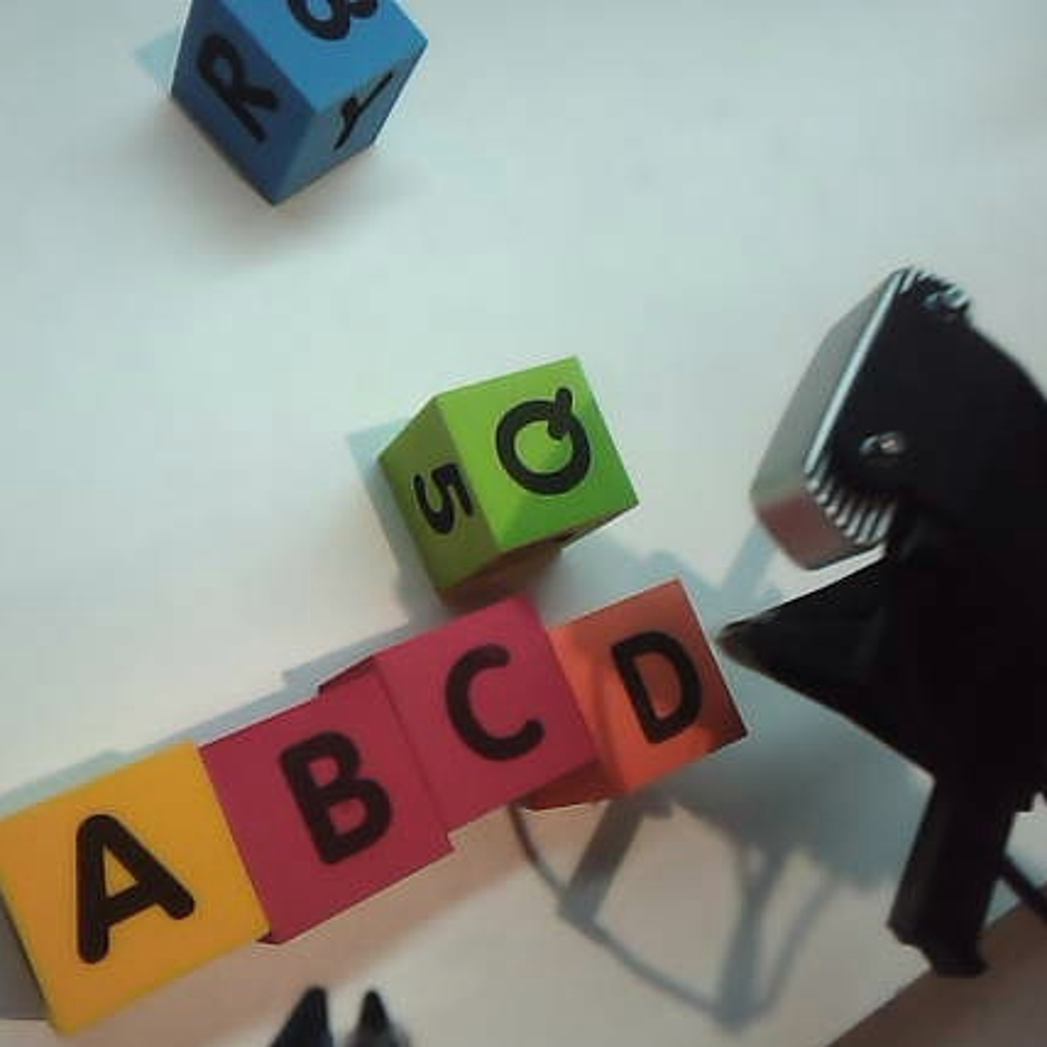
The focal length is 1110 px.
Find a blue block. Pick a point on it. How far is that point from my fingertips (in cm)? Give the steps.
Where the fingertips would meet: pixel (340, 1035), depth: about 9.5 cm
Blue block: pixel (297, 89), depth: about 32.2 cm
Ahead = object depth - fingertip depth = 32.2 - 9.5 = 22.7 cm
Right of the fingertips: about -3.5 cm
Down from the fingertips: about -18.3 cm
Distance = sqrt(ahead^2 + right^2 + down^2) = sqrt(22.7^2 + (-3.5)^2 + (-18.3)^2) = 29.4 cm
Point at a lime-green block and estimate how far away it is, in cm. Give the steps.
Pixel: (510, 478)
Opposite edges: (400, 514), (605, 421)
Size in the image = sqrt((605 - 400)^2 + (514 - 421)^2) = 225 px
True size: about 7.0 cm
Distance from the camera = focal length * true size / size in the image = 1110 * 7.0 / 225 = 34.5 cm
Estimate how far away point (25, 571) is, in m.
0.308
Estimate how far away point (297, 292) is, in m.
0.362
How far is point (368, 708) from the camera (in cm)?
28.4
